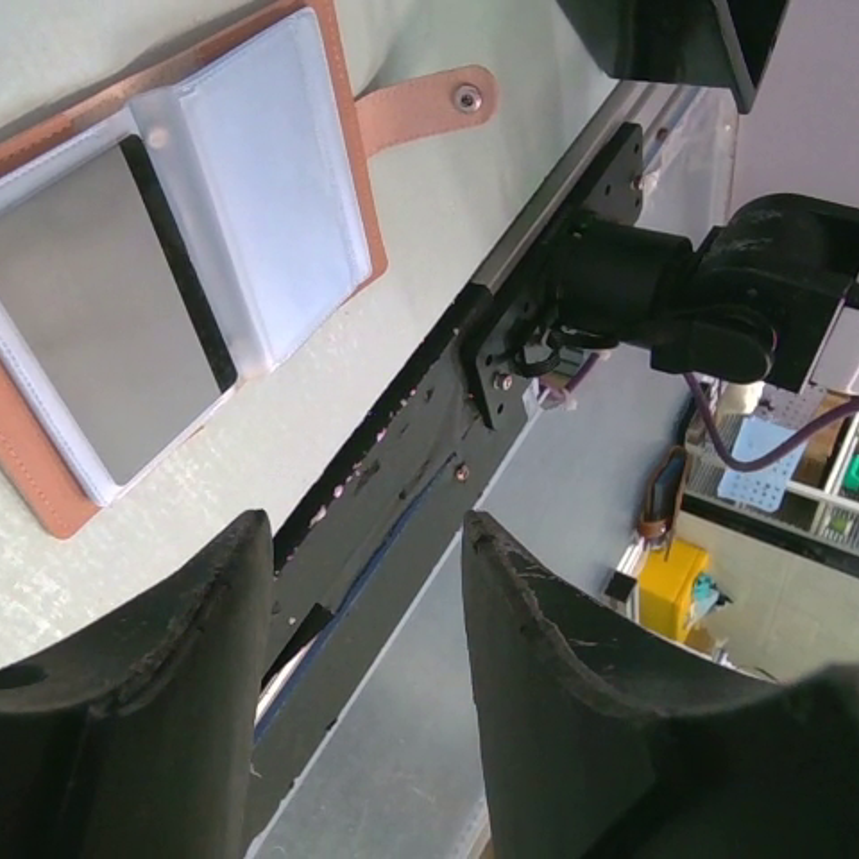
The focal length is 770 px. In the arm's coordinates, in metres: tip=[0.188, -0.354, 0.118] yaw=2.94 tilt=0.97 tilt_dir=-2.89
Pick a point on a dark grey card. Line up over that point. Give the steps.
Dark grey card: at (85, 323)
Going straight down, the gripper lands at: (64, 389)
Offset right in the image ≈ 0.009 m
Offset up in the image ≈ 0.016 m
Image right, in the arm's axes = (cos(yaw), sin(yaw)) = (cos(2.94), sin(2.94)) = (-0.980, 0.200)
Image up, in the arm's axes = (-sin(yaw), cos(yaw)) = (-0.200, -0.980)
Move = offset right * image right + offset up * image up = 0.009 * (-0.980, 0.200) + 0.016 * (-0.200, -0.980) = (-0.012, -0.014) m
New position = tip + move = (0.188, -0.354) + (-0.012, -0.014) = (0.176, -0.368) m
Length of the move = sqrt((-0.012)^2 + (-0.014)^2) = 0.018 m
Lined up to begin with (within 0.02 m)? 0.018 < 0.02, so yes
